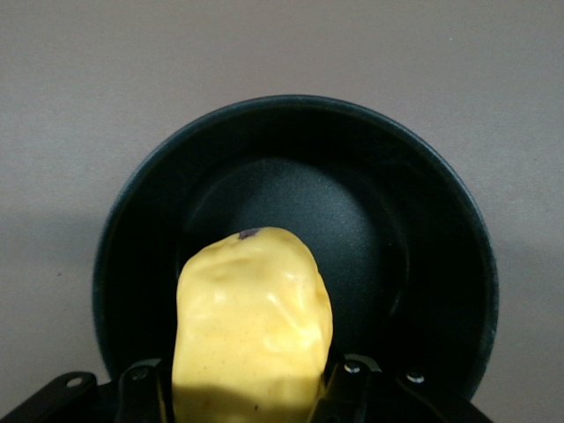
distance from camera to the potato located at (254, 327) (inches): 4
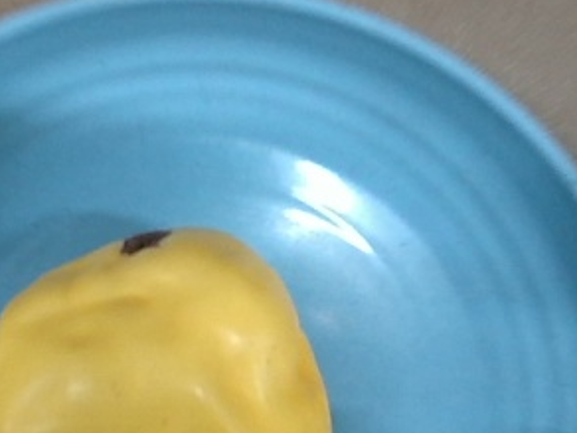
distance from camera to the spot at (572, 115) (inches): 7
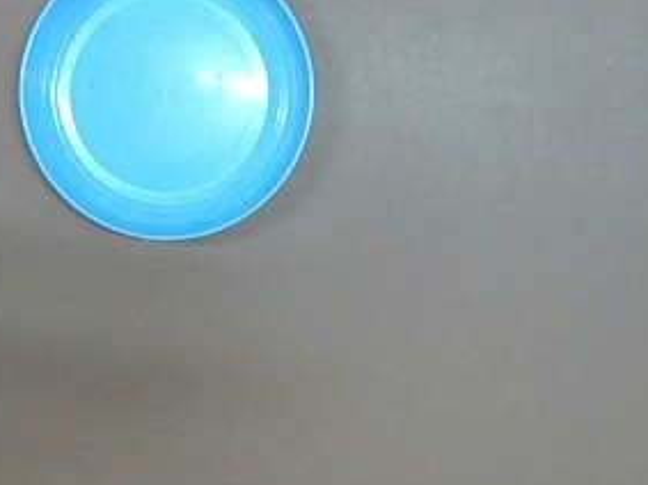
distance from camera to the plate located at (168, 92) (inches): 24
